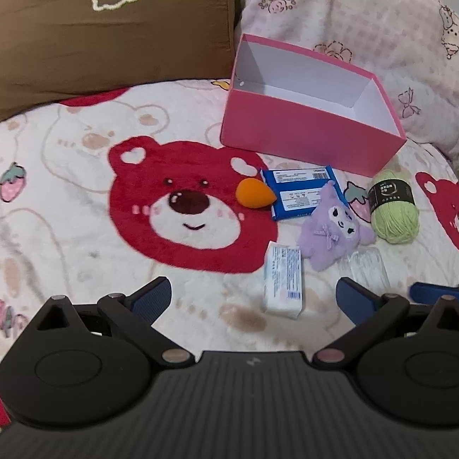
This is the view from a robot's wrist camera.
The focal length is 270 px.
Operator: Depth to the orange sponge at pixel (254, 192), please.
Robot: 36 cm
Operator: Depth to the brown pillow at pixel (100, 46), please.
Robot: 39 cm
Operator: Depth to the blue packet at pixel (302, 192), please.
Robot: 39 cm
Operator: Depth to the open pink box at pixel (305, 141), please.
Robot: 39 cm
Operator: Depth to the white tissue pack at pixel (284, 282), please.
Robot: 32 cm
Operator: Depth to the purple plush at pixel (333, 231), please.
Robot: 35 cm
